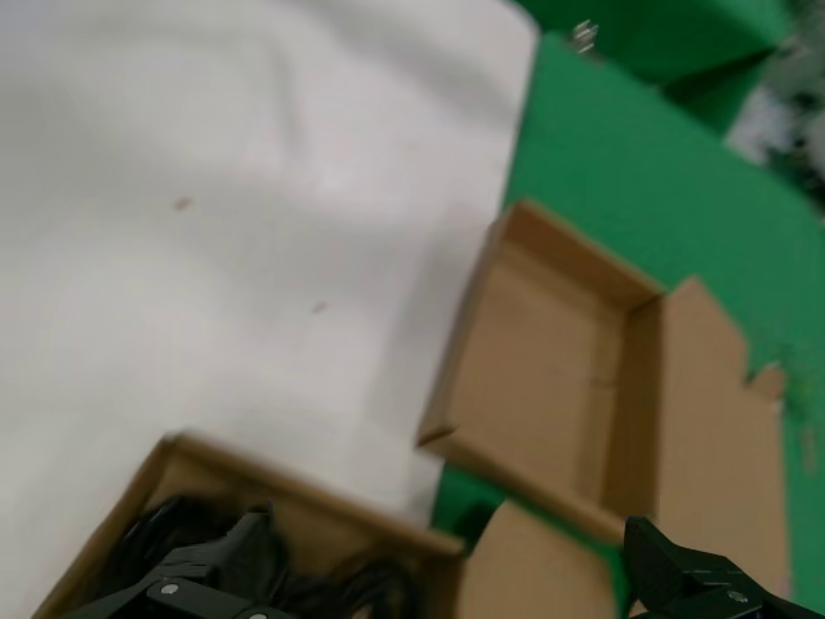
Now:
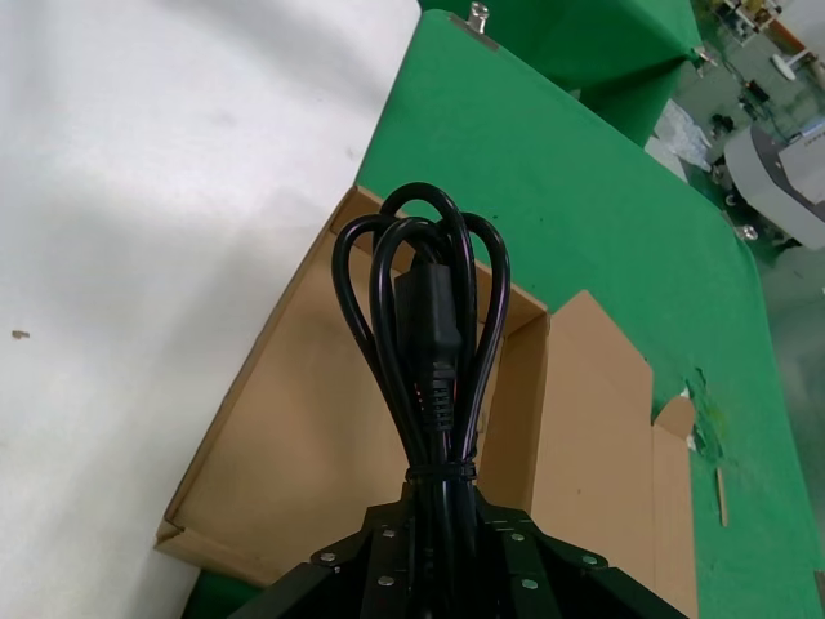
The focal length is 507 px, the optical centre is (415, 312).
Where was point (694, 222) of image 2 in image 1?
[782, 213]
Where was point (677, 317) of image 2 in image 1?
[767, 300]
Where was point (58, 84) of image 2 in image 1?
[308, 130]
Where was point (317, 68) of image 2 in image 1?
[467, 98]
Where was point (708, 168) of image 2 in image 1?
[789, 150]
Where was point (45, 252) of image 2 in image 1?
[322, 251]
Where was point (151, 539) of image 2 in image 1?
[411, 444]
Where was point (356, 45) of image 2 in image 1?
[491, 75]
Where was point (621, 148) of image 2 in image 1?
[713, 147]
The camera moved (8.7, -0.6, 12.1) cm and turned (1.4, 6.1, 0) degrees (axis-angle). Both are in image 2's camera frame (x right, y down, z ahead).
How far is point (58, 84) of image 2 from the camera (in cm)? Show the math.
Same point in image 1: (308, 130)
Lens distortion: small
Corrected for the turn = (308, 130) rotated by (-1.4, -6.1, 0) degrees = (251, 139)
Parallax in x = 251 - 58 = 193 px
Pixels from centre = 251 - 415 = -164 px
Depth = (focal length * move right - pixels from centre * move ahead) / parallax = (507 * 8.7 - (-164) * 12.1) / 193 = (4410.9 - (-1984.4)) / 193 = 6395.3 / 193 = 33.1 cm
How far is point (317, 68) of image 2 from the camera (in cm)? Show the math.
Same point in image 1: (467, 98)
Lens distortion: small
Corrected for the turn = (467, 98) rotated by (-1.4, -6.1, 0) degrees = (413, 114)
Parallax in x = 413 - 317 = 96 px
Pixels from centre = 413 - 415 = -2 px
Depth = (focal length * move right - pixels from centre * move ahead) / parallax = (507 * 8.7 - (-2) * 12.1) / 96 = (4410.9 - (-24.2)) / 96 = 4435.1 / 96 = 46.2 cm
